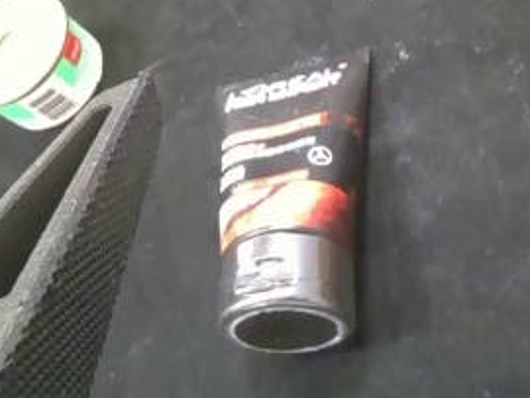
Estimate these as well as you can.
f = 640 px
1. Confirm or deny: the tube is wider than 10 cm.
no
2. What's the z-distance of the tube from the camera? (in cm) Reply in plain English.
Depth: 27.0 cm.
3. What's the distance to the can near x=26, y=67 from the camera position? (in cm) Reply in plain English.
The can near x=26, y=67 sits about 30.8 cm away.
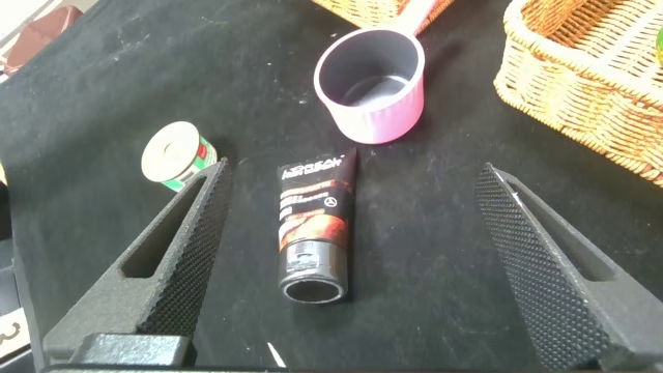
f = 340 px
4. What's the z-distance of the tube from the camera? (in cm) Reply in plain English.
Depth: 25.4 cm.
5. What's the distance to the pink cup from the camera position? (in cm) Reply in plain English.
The pink cup sits about 32.1 cm away.
